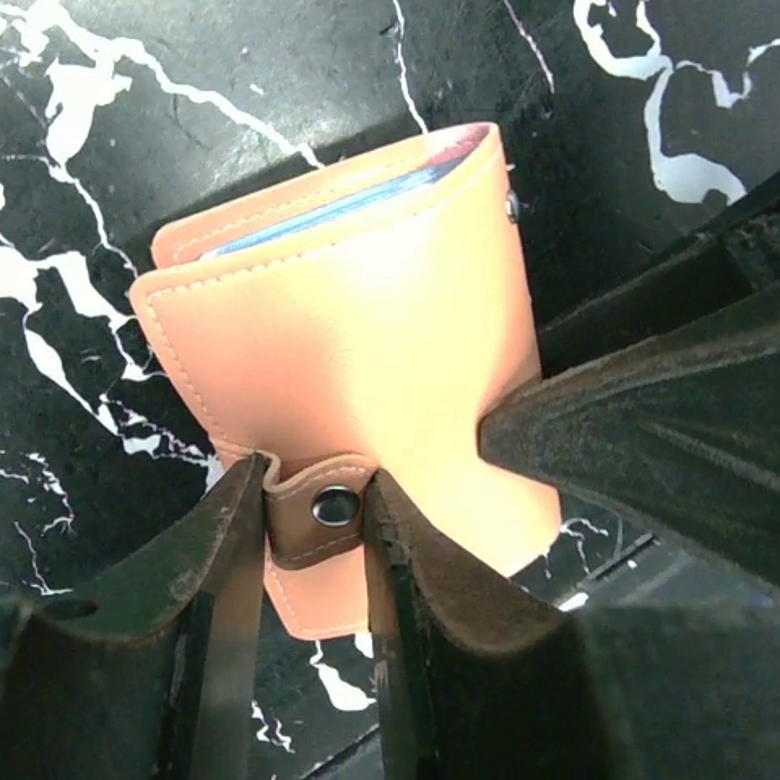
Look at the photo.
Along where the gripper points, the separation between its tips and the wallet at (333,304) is 1.4 cm.
